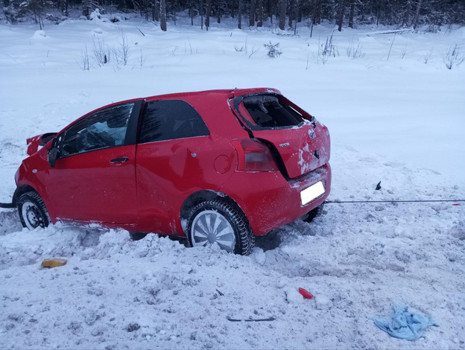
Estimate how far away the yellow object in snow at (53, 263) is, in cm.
340.2
